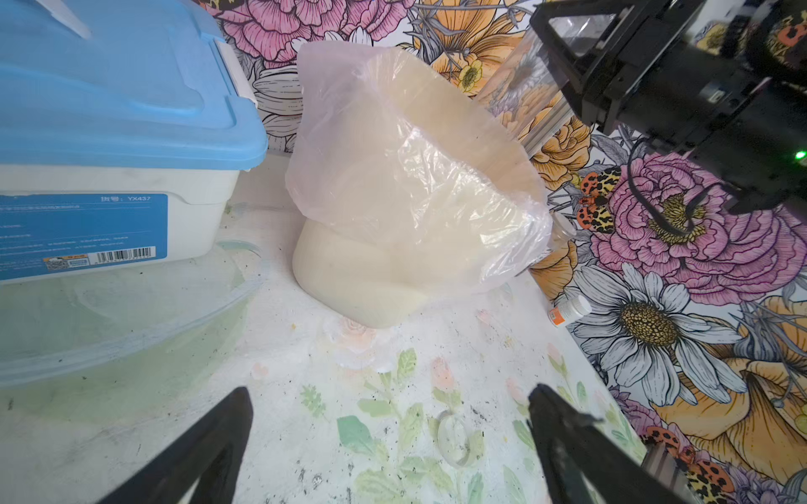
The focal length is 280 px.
Q: Determine how far the end effector tips are from the printed label at pixel 60,232. Use inches.
A: approx. 11.7 in
Q: For the gripper to line up with the cream plastic-lined bin at pixel 133,133, what vertical move in the end effector's frame is needed? Use inches.
A: up: 2.5 in
Q: For the next grasp on the cream plastic-lined bin at pixel 133,133, shift left or shift right?
A: left
Q: How far in front of the end effector tip, along its axis, is the cream plastic-lined bin at pixel 133,133? Use inches.
A: approx. 5.3 in
